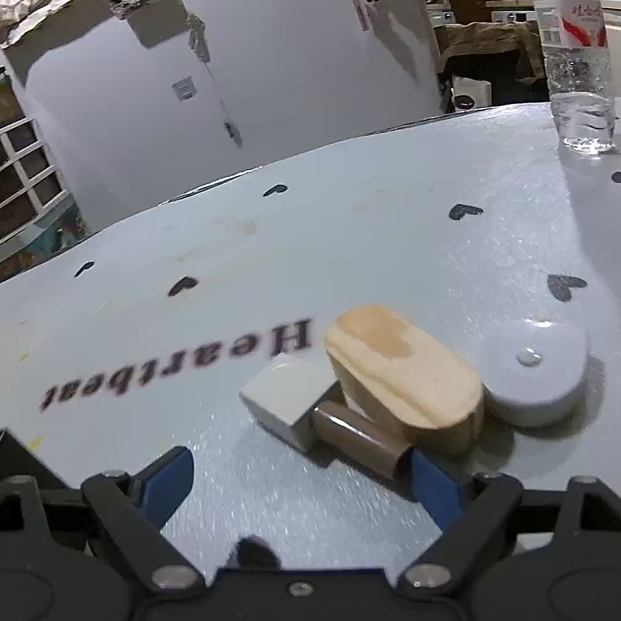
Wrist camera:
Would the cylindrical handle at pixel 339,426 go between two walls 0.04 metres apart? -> Yes
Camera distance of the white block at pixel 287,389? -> 19.4 centimetres.
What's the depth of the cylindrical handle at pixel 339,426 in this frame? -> I'd estimate 17.0 centimetres.
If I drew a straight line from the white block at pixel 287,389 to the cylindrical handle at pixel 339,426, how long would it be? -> About 3.4 centimetres apart.
